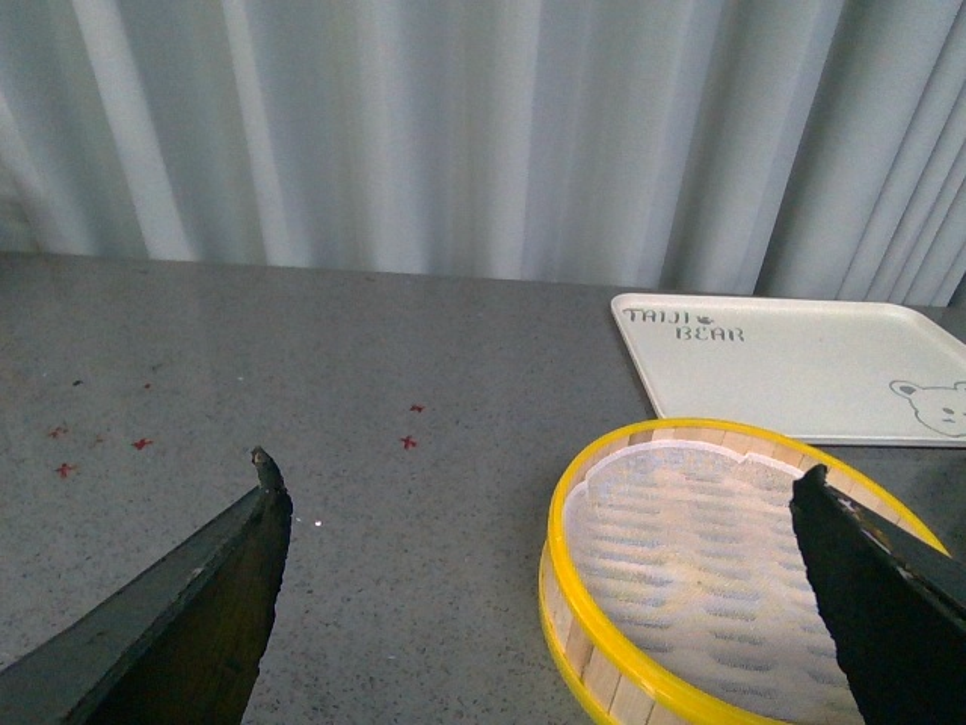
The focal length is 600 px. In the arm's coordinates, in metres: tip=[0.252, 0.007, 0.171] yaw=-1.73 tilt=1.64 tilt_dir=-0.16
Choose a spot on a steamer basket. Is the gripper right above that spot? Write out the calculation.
Steamer basket: at (619, 680)
Where the gripper would land: below the image
Offset right in the image ≈ 0.059 m
Offset up in the image ≈ 0.099 m
Image right, in the arm's axes = (cos(yaw), sin(yaw)) = (cos(-1.73), sin(-1.73)) = (-0.159, -0.987)
Image up, in the arm's axes = (-sin(yaw), cos(yaw)) = (0.987, -0.159)
Move = offset right × image right + offset up × image up = 0.059 × (-0.159, -0.987) + 0.099 × (0.987, -0.159) = (0.088, -0.074) m
New position = tip + move = (0.252, 0.007) + (0.088, -0.074) = (0.340, -0.067) m
Length of the move = √(0.088² + (-0.074)²) = 0.115 m
Lined up (within 0.02 m)? 0.115 ≥ 0.02, so no
